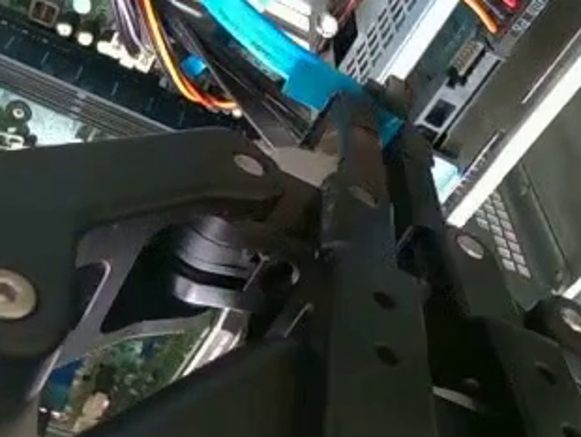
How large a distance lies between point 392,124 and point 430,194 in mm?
22

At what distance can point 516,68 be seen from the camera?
0.618 ft

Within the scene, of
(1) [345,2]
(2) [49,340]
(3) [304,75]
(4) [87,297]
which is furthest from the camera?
(1) [345,2]

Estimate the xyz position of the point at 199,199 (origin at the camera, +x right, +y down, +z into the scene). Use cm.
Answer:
(-1.2, -0.3, 10.1)

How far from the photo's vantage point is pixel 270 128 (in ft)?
0.916

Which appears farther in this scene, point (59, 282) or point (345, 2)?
point (345, 2)

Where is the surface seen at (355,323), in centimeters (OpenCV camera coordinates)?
(0.7, 1.2, 8.4)

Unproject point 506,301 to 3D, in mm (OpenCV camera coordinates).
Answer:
(34, 13, 116)

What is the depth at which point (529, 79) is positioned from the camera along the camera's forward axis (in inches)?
7.49

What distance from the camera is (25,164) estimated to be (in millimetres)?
90

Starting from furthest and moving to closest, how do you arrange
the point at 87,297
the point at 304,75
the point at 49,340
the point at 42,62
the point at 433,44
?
the point at 42,62 → the point at 433,44 → the point at 304,75 → the point at 87,297 → the point at 49,340

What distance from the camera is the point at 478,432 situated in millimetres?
88

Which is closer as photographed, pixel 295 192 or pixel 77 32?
pixel 295 192

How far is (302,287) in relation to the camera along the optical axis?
0.324ft

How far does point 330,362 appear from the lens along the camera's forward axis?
77 millimetres

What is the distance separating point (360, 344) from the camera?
0.082m

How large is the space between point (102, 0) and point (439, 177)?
18.6cm

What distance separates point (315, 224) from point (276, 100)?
0.173 metres

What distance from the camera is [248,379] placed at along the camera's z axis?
0.262 feet

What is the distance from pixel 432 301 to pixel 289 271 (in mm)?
25

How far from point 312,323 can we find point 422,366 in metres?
0.014

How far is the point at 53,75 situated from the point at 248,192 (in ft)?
0.740

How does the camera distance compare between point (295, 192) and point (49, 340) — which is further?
point (295, 192)
